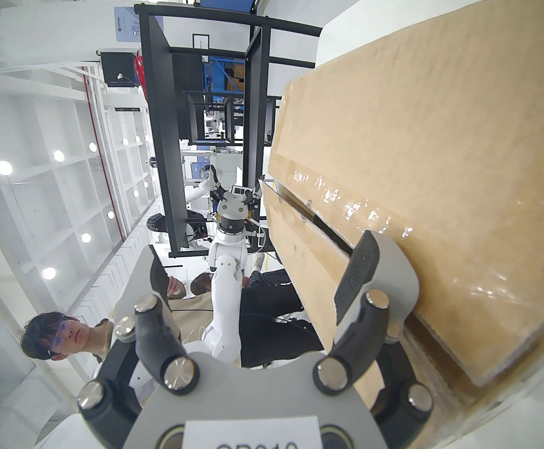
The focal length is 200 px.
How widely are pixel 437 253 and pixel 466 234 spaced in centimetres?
1.2

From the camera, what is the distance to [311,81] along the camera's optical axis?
18.3 cm

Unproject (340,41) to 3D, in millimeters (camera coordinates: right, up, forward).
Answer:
(151, 367, 414)

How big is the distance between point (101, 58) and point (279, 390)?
454.6 cm

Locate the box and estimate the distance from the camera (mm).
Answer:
[403,162], 95 mm

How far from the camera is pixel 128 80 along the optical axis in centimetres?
315.4

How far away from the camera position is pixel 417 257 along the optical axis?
81 mm

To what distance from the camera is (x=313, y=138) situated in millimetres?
175

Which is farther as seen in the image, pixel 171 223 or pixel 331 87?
pixel 171 223

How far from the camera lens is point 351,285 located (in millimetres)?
83

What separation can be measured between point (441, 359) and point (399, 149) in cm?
9.1

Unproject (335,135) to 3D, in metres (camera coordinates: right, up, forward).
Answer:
(0.047, 0.056, 0.143)

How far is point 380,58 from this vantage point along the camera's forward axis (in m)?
0.115

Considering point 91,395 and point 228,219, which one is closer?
point 91,395

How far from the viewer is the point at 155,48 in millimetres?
591

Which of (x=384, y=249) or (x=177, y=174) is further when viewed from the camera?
(x=177, y=174)

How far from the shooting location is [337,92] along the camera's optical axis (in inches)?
5.67

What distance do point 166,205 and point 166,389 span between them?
76.9 centimetres
